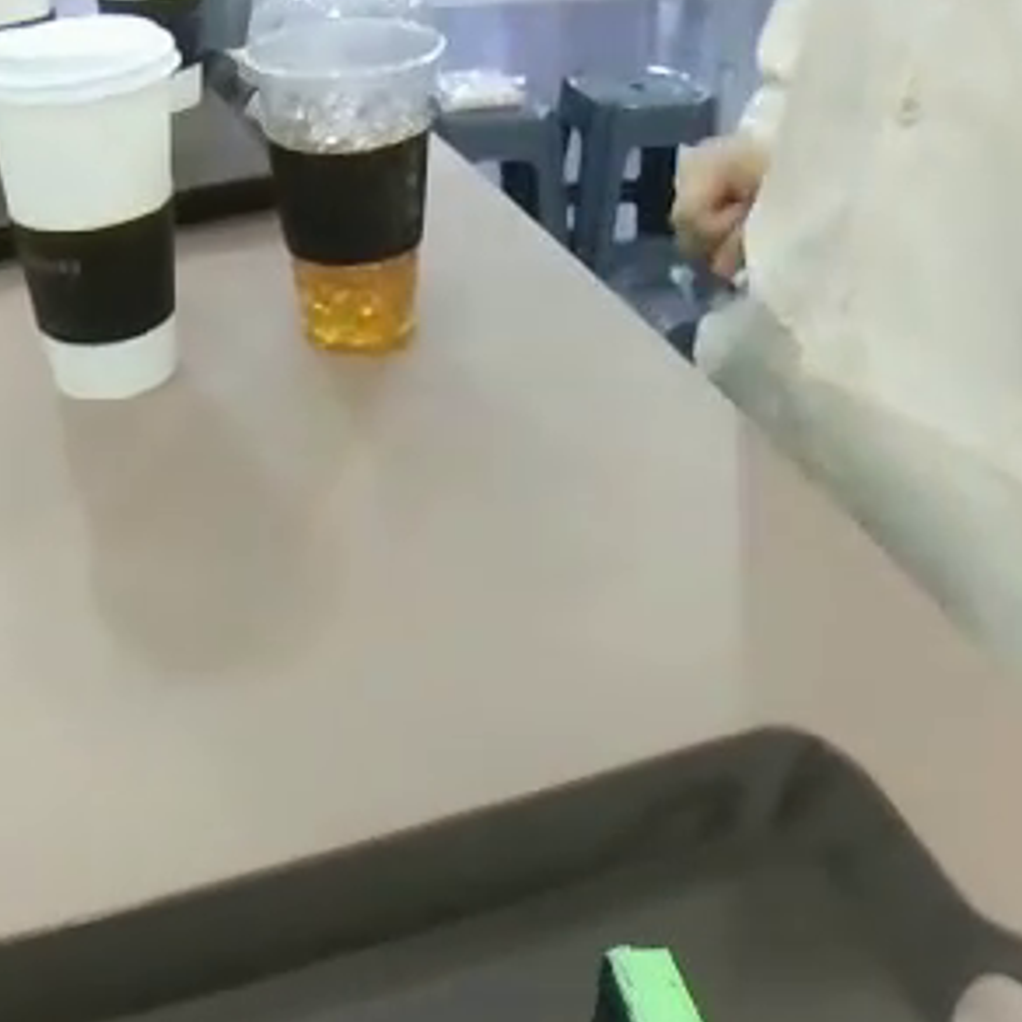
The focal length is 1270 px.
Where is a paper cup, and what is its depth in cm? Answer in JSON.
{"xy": [71, 92], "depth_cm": 47.4}
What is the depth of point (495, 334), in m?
0.62
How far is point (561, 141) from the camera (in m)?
2.29
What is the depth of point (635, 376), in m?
0.59
